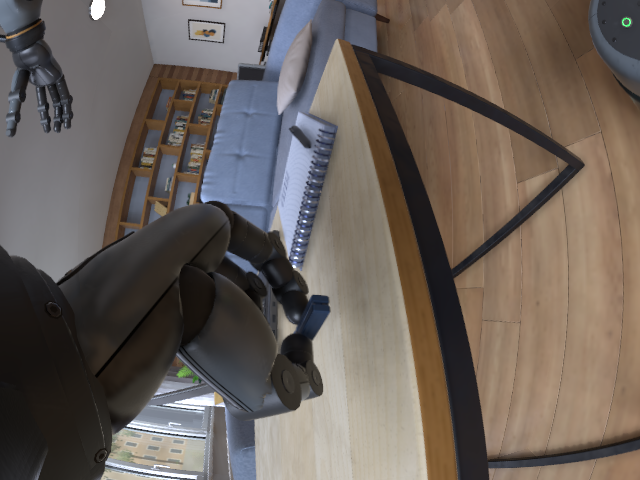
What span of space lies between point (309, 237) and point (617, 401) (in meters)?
0.668

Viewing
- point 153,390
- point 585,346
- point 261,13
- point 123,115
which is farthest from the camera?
point 123,115

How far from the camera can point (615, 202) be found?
419mm

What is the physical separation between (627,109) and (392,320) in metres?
0.716

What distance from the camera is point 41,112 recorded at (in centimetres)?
33.6

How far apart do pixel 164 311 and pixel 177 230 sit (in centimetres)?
3.3

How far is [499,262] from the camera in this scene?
74.2cm

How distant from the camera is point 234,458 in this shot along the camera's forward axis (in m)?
0.916

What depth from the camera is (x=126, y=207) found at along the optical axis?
4247 millimetres

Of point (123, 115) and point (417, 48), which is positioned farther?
point (123, 115)

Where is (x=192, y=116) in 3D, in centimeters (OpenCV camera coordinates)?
(-220.3, -213.4, 471.8)

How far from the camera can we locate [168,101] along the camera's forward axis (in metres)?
4.547

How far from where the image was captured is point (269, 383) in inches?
3.69

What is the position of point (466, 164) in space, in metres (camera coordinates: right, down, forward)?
(0.480, -0.247, 0.911)

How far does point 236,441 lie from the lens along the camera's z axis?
0.987m

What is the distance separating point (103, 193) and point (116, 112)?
47.66 inches

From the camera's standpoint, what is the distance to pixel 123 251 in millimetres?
70

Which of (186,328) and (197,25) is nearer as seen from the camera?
(186,328)

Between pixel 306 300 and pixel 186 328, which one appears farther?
pixel 306 300

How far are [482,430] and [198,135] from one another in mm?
5603

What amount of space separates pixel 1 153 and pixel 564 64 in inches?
128.20

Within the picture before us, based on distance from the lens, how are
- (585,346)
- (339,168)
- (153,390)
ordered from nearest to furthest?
(153,390), (339,168), (585,346)

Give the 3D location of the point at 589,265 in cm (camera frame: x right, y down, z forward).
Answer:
(57.0, 5.4, 47.4)
